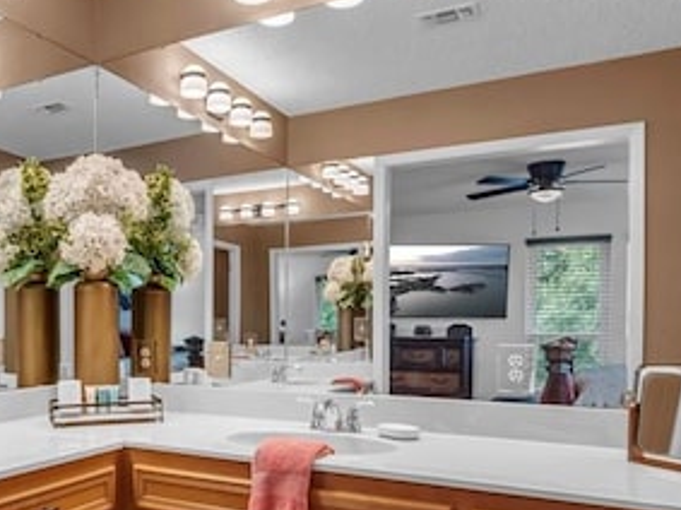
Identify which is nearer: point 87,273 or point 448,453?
point 448,453

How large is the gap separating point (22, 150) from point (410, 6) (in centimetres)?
146

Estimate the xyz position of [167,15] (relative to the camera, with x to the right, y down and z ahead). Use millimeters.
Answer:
(-685, -921, 2579)

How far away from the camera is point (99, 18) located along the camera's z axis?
267cm

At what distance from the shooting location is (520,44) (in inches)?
90.5

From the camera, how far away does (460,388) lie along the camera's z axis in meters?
2.25

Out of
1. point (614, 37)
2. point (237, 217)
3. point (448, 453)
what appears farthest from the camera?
point (237, 217)

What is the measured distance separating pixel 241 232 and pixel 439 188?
0.76m

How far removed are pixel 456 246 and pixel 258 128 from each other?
865mm

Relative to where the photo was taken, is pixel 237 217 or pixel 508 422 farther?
pixel 237 217

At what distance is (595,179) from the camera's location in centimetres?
223

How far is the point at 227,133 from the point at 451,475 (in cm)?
158

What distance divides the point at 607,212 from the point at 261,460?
1.27 metres

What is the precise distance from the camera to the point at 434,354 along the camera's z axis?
2.29 m

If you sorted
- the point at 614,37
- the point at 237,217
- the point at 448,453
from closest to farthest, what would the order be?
the point at 448,453 < the point at 614,37 < the point at 237,217

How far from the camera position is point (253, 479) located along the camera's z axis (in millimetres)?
1677

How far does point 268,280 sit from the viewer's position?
8.41 ft

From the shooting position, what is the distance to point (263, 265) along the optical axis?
258 centimetres

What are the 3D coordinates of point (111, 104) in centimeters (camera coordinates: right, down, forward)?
(-92, -61, 259)

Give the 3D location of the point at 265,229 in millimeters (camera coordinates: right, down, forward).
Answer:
(-304, -93, 2585)

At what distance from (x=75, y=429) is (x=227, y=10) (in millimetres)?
1607

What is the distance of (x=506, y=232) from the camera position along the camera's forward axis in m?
2.27
